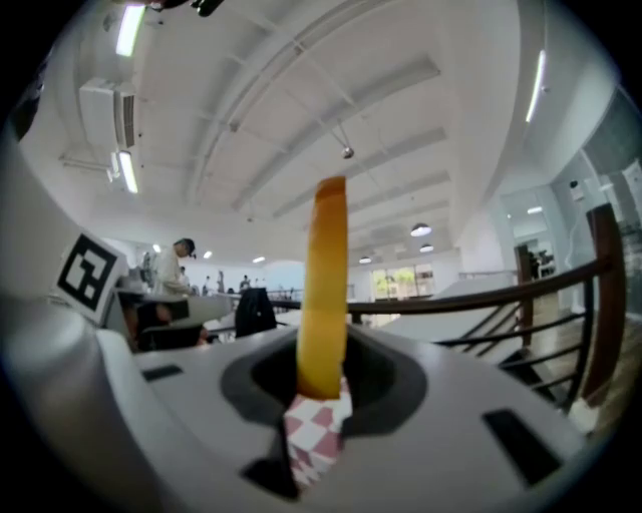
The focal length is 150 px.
please estimate depth for pixel column 350, row 172
A: 3.40 metres B: 2.06 metres
A: 3.40 metres
Farther one, pixel column 188, row 206 or pixel column 450, row 299?
A: pixel column 450, row 299 B: pixel column 188, row 206
B: pixel column 188, row 206
Who's farther from the camera here, pixel column 225, row 191 or pixel column 210, row 175?
A: pixel column 210, row 175 B: pixel column 225, row 191
B: pixel column 225, row 191
How far is pixel column 300, row 123 from where the picture was taken?
A: 2.04 metres B: 3.13 metres
A: 2.04 metres
How far back from the lens is pixel column 245, row 133?
A: 1.99 metres B: 1.37 metres
A: 1.99 metres
